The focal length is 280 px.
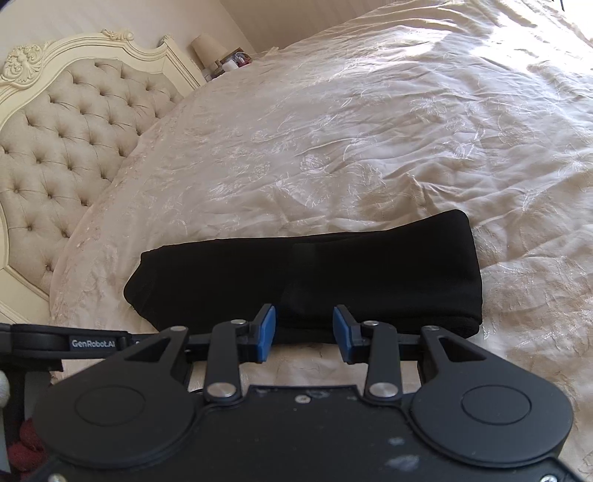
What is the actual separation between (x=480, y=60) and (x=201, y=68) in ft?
6.168

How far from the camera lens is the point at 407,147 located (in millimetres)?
373

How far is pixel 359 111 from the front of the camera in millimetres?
480

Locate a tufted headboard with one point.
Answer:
(70, 122)

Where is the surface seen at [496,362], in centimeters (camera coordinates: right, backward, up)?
(5.3, -5.8, -3.3)

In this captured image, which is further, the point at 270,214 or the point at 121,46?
the point at 121,46

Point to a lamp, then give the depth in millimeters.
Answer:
[208, 46], 1532 millimeters

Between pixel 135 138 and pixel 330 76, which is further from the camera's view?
pixel 135 138

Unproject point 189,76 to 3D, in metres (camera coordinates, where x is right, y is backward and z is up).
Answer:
(-0.765, -1.496, 1.114)

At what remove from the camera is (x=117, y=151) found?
1071 mm

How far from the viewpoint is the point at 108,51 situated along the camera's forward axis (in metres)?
0.955

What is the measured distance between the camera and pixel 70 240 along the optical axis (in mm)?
843

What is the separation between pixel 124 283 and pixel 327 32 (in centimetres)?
132.5

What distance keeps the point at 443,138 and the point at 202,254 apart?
0.414 m

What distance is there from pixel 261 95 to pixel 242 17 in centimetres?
188.8

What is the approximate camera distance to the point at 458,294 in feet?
0.740

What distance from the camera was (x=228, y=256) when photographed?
40.2 cm

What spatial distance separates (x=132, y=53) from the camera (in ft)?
3.585

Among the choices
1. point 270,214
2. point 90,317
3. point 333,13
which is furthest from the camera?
point 333,13
